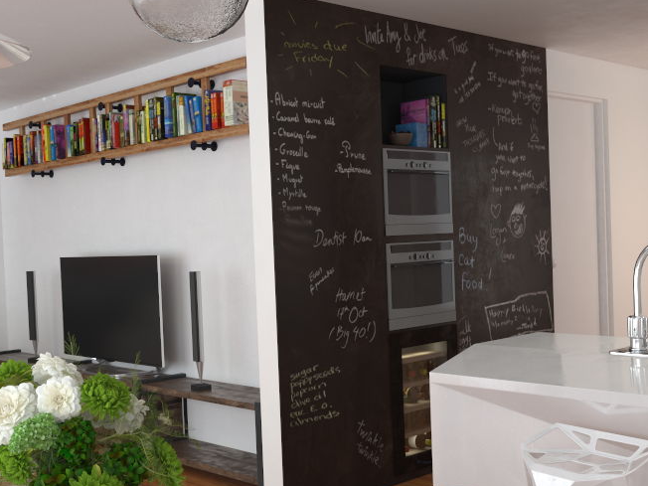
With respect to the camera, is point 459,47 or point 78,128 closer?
point 459,47

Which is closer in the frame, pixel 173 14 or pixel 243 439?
pixel 173 14

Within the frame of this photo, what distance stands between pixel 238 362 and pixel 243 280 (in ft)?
1.62

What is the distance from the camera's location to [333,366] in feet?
14.4

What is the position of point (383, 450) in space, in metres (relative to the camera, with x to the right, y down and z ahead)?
(0.31, 1.10, 4.66)

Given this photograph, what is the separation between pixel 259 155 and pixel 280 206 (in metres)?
0.26

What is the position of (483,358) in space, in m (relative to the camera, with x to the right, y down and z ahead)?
(0.57, 0.41, 3.18)

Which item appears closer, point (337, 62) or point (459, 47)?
point (337, 62)

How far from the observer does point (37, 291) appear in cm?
691

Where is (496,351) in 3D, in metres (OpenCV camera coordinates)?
(0.63, 0.40, 3.30)

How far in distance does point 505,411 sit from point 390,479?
6.48ft

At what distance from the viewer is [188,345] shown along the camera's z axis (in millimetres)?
5529

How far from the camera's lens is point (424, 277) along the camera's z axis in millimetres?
4926

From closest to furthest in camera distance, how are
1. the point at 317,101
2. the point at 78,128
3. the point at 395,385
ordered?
the point at 317,101 → the point at 395,385 → the point at 78,128

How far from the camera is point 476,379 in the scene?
2.88m

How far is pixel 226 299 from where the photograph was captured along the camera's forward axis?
5249 millimetres

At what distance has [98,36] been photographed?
484 cm

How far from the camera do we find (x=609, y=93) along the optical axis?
256 inches

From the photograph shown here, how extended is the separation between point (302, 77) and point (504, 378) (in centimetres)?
202

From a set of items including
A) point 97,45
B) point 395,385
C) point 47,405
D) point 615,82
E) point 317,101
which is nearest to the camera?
point 47,405

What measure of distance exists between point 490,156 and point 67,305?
3103 millimetres

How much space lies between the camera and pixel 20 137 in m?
6.63

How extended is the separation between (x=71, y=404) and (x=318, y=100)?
10.5 ft
